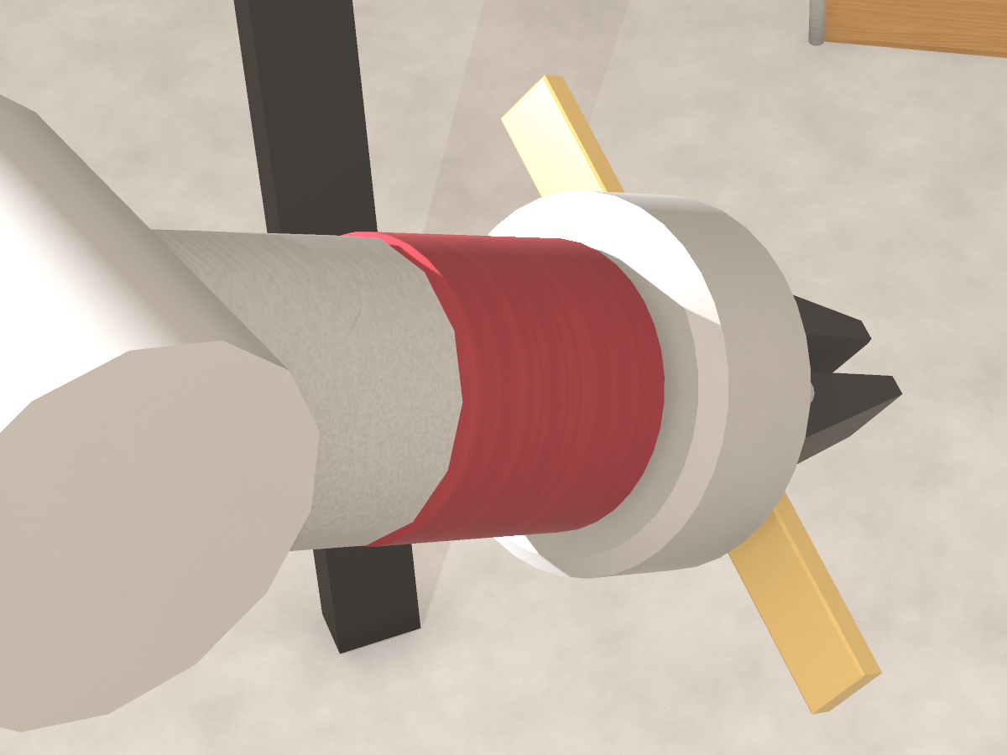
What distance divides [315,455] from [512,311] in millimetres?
64

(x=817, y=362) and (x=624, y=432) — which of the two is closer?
(x=624, y=432)

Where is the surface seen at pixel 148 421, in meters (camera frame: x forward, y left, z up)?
(0.384, 0.046, -0.006)

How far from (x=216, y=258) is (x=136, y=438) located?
0.049 metres

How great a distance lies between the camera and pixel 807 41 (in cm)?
234.4

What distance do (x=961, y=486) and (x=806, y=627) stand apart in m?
1.511

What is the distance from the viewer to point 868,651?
0.504m

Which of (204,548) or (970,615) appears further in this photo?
(970,615)

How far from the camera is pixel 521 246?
1.583 feet

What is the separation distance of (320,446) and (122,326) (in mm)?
58

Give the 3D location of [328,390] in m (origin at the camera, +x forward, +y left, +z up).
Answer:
(0.429, 0.025, -0.002)

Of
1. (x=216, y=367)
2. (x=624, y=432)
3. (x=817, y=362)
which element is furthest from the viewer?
(x=817, y=362)

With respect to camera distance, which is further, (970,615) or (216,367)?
(970,615)

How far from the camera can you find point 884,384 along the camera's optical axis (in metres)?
0.558

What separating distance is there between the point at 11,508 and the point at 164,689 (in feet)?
5.074

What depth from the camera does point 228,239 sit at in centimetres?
43.6

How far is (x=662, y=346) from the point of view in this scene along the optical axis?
1.606ft

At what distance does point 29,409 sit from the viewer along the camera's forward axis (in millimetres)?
370

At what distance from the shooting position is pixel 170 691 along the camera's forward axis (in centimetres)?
190.5

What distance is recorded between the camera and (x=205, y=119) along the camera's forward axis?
7.588 ft

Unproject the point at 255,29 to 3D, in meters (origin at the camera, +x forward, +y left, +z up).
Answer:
(1.555, 0.131, 0.183)

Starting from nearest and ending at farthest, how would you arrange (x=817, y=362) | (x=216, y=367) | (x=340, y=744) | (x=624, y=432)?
(x=216, y=367) < (x=624, y=432) < (x=817, y=362) < (x=340, y=744)

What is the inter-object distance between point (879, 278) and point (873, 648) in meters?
0.350
